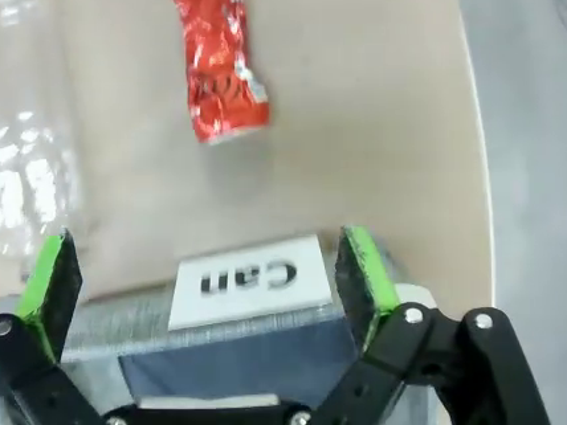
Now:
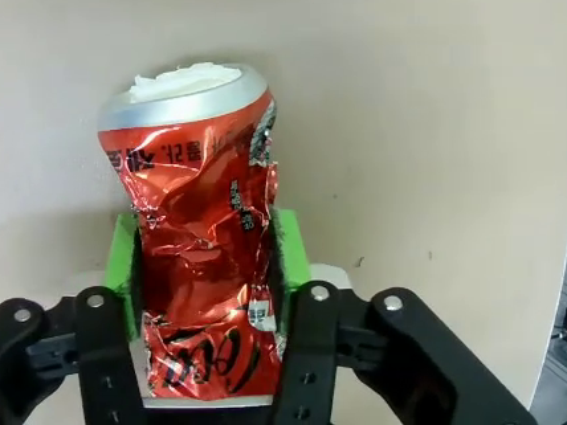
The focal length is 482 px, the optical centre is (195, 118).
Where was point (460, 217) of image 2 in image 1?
[371, 41]
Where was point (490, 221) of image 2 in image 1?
[395, 44]
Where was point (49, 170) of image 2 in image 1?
[148, 30]
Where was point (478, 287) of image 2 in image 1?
[399, 88]
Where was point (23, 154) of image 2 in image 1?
[135, 24]
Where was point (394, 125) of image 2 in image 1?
out of view
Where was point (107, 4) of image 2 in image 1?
out of view
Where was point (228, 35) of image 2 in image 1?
out of view
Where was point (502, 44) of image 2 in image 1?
out of view
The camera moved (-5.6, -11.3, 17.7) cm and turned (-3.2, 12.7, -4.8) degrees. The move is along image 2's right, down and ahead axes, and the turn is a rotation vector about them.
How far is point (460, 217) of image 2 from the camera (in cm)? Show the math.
Same point in image 1: (371, 41)
Lens distortion: too large to triangulate
Depth by eye ≈ 18.5 cm
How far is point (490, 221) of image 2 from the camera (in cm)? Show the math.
Same point in image 1: (395, 44)
Lens distortion: too large to triangulate
Depth by eye ≈ 18.7 cm
